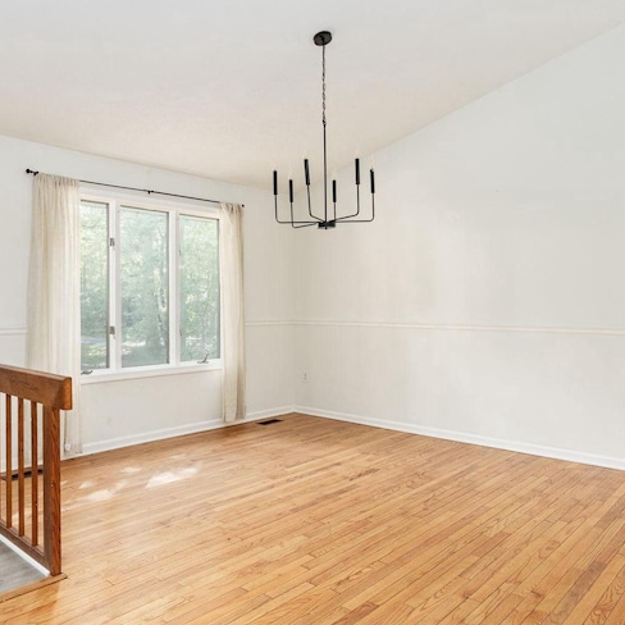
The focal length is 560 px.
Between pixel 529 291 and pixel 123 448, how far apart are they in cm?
353

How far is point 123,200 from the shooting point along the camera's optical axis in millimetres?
4701

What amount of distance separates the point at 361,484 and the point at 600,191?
2.71m

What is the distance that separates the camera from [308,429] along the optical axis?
5.41m

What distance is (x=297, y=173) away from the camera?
18.6ft

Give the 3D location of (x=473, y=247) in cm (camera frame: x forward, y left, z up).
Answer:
(483, -135, 55)

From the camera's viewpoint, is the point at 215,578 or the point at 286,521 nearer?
the point at 215,578

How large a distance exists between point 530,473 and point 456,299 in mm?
1558

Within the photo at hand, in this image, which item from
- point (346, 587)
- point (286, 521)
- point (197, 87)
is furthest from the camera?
point (197, 87)

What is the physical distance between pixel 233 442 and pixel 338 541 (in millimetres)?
2170

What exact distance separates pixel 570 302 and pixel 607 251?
446 millimetres

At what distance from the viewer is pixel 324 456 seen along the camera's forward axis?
14.6 ft

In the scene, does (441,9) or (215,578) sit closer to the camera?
(215,578)

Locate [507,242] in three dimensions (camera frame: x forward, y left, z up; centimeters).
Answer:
(464, -157, 56)

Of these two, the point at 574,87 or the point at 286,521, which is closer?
the point at 286,521

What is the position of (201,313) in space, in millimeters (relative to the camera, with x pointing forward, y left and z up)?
(5397, 1071, -6)

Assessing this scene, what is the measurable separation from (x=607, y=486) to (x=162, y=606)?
2.94 metres

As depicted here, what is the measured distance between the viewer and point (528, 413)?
4564 millimetres

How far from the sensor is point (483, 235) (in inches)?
188

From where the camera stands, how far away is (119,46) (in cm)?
324

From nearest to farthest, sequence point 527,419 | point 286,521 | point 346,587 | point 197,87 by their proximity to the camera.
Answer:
1. point 346,587
2. point 286,521
3. point 197,87
4. point 527,419

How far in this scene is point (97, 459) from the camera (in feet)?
14.2

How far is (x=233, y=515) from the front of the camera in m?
3.21
